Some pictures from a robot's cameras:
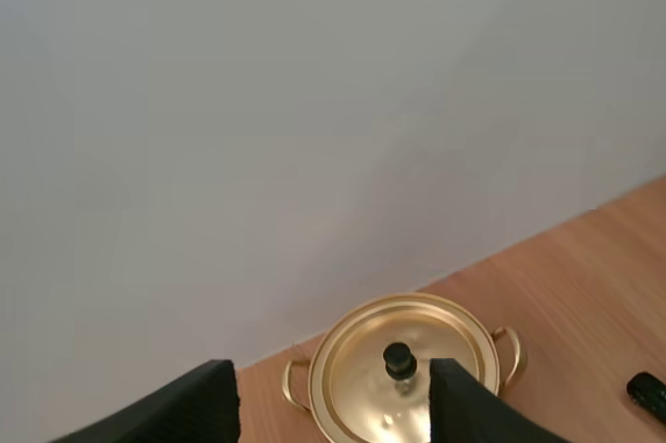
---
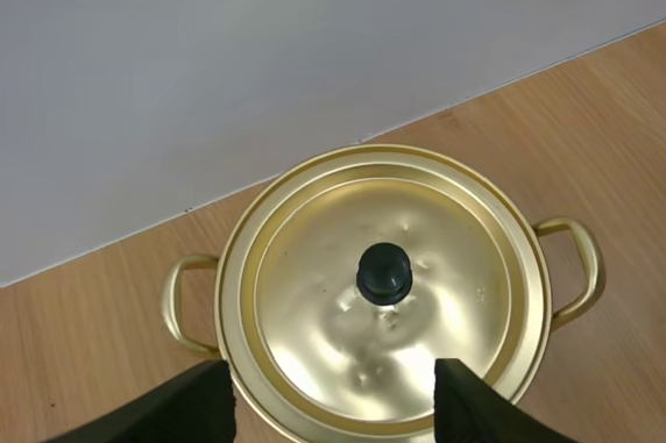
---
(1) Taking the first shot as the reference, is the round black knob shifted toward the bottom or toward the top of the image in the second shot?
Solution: toward the top
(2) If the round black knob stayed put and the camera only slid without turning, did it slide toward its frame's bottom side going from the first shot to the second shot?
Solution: yes
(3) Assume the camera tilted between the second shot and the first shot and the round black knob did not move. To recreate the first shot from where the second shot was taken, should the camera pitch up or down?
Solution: up
